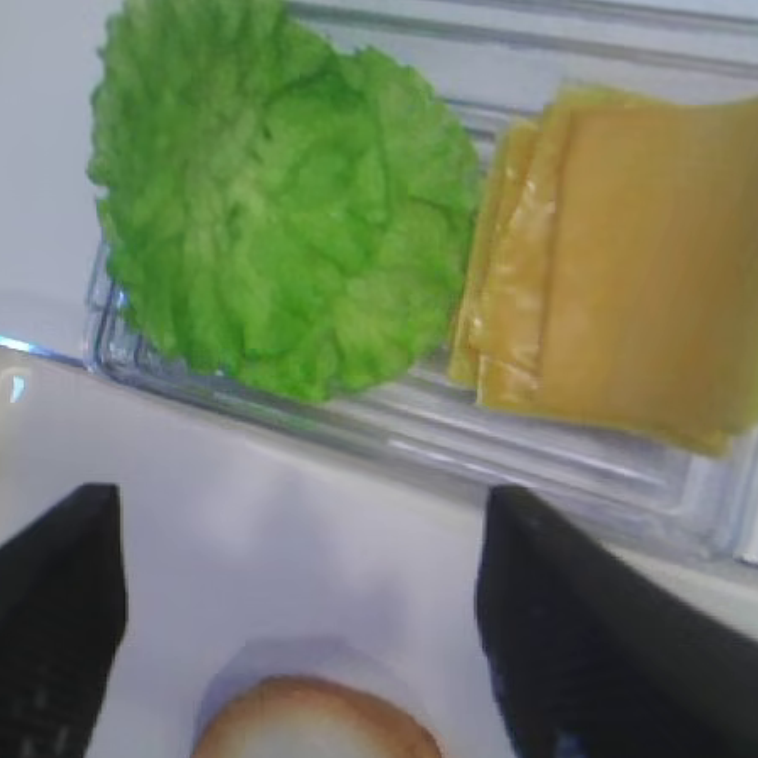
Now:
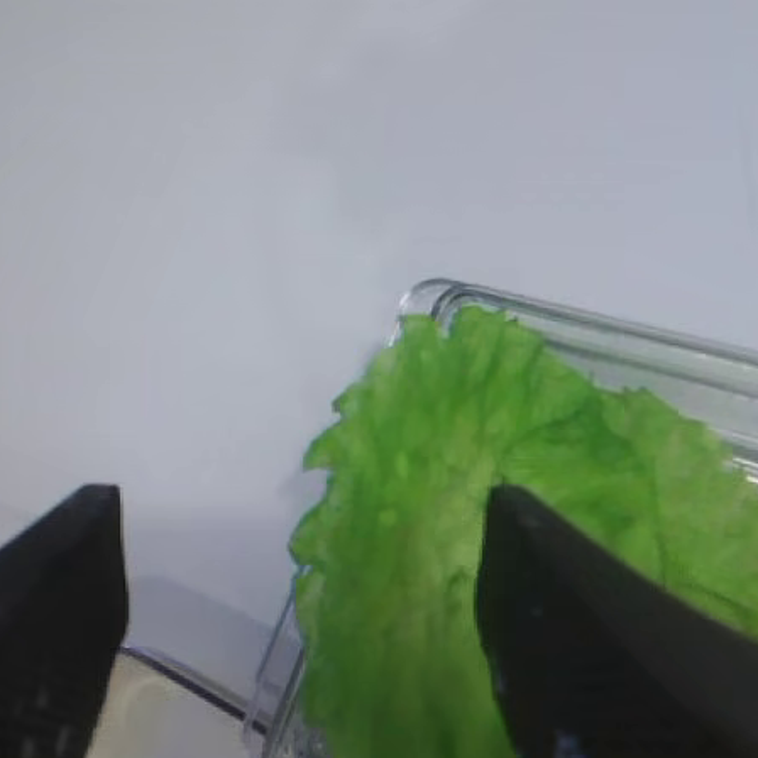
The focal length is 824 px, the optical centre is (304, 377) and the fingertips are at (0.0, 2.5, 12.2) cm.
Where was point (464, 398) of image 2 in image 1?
[221, 54]
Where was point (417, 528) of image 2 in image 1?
[193, 161]
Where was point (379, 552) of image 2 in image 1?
[160, 172]
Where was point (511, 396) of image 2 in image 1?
[264, 57]
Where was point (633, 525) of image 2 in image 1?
[365, 155]
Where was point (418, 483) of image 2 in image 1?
[188, 120]
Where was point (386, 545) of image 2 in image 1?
[165, 166]
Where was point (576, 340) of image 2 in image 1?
[312, 4]
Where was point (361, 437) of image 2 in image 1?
[125, 63]
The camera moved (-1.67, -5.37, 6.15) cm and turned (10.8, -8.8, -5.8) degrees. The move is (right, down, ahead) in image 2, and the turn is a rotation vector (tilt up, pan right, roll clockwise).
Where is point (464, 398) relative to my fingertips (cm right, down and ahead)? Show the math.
In image 1: (221, 54)
Lens distortion: small
Corrected for the turn = (221, 54) rotated by (-10.8, 8.8, 5.8) degrees = (373, 223)
Shift in y = 223 − 398 = -175 px
Pixels from centre = 223 − 377 = -154 px
Depth = (focal length × move down − pixels from centre × move ahead) / shift = (824 × (-5.37) − (-154) × 6.15) / (-175) = (-4424.88 − (-947.1)) / (-175) = -3477.78 / (-175) = 19.9 cm
Right of the camera = (x − centre x) × depth / focal length = (464 − 304) × 19.9 / 824 = 3.9 cm
Down from the camera = (y − centre y) × depth / focal length = (398 − 377) × 19.9 / 824 = 0.5 cm
From the fingertips = (right, down, depth) − fingertips = (3.9, 0.5, 19.9) − (0.0, 2.5, 12.2) = (3.9, -2.0, 7.7) cm
Is that point where the fingertips would close? no
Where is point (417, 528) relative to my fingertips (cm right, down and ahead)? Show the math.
In image 1: (193, 161)
Lens distortion: small
Corrected for the turn = (193, 161) rotated by (-10.8, 8.8, 5.8) degrees = (336, 319)
Shift in y = 319 − 528 = -209 px
Pixels from centre = 319 − 377 = -58 px
Depth = (focal length × move down − pixels from centre × move ahead) / shift = (824 × (-5.37) − (-58) × 6.15) / (-209) = (-4424.88 − (-356.7)) / (-209) = -4068.18 / (-209) = 19.5 cm
Right of the camera = (x − centre x) × depth / focal length = (417 − 304) × 19.5 / 824 = 2.7 cm
Down from the camera = (y − centre y) × depth / focal length = (528 − 377) × 19.5 / 824 = 3.6 cm
From the fingertips = (right, down, depth) − fingertips = (2.7, 3.6, 19.5) − (0.0, 2.5, 12.2) = (2.7, 1.1, 7.3) cm
Is that point where the fingertips would close? no
